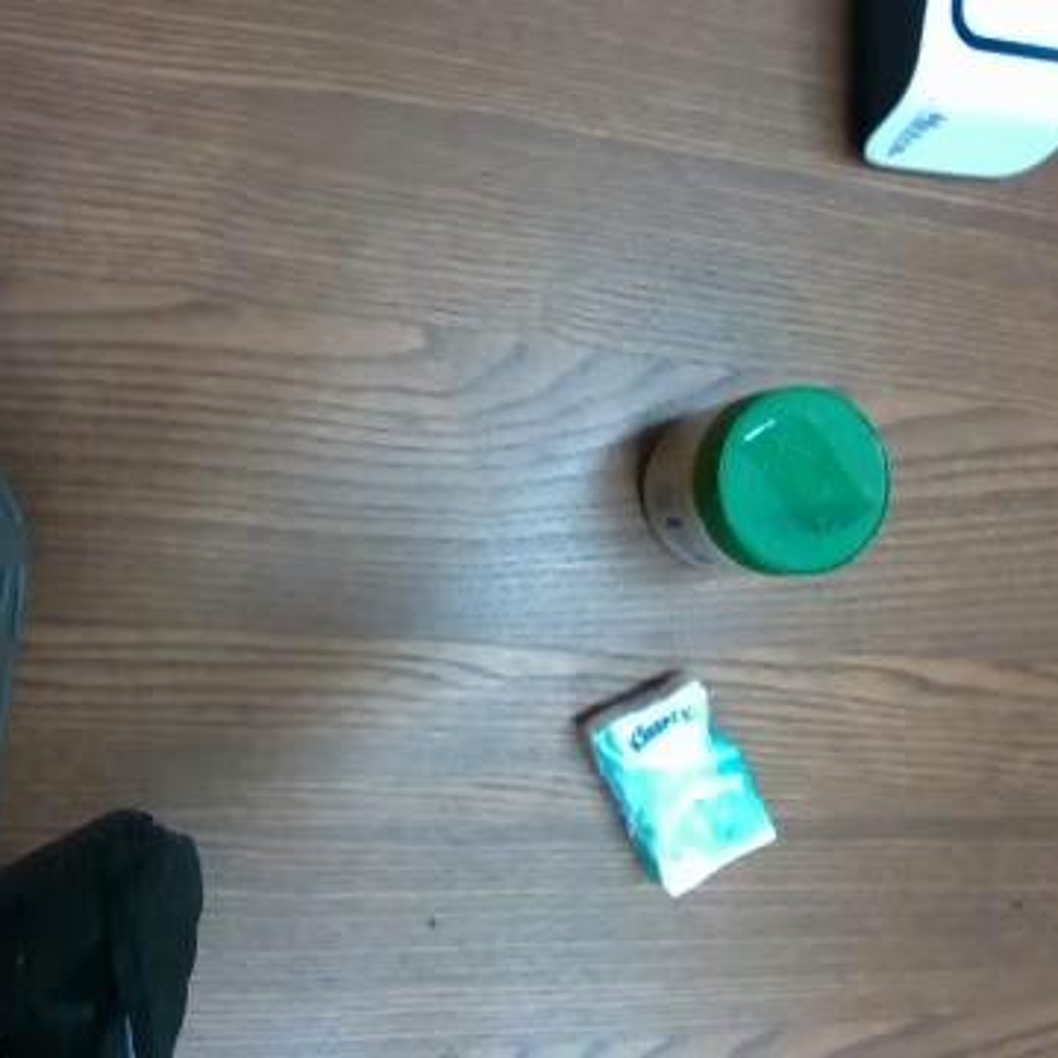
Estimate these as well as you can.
Question: For my lab report, what is the width of the jar? Use a full sentence.
Answer: The width of the jar is 61 mm.

Question: How long is the jar, as best you can tell? Use a full sentence.
Answer: End to end, the jar spans about 93 mm.

Question: Give the depth of the jar relative to the camera. Use a full sentence.
Answer: The distance between the camera and the jar comes out to 321 mm.

